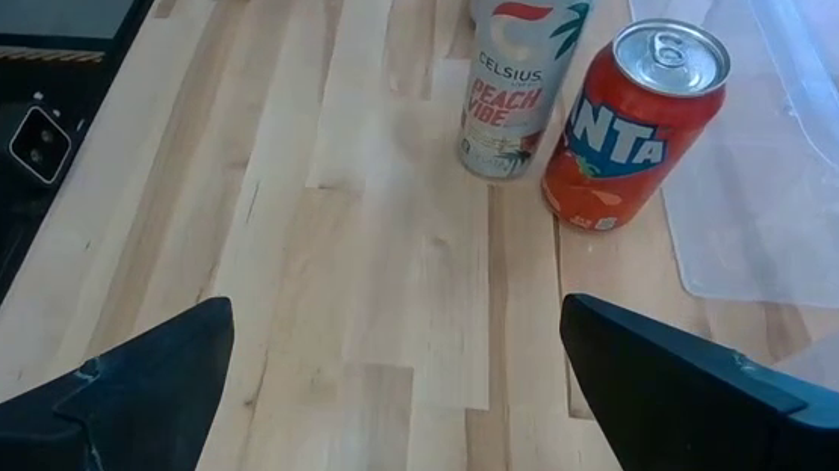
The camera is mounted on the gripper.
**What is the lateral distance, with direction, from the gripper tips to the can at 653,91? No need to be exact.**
The side-to-side move that centers the gripper on the can at 653,91 is 5 inches to the right.

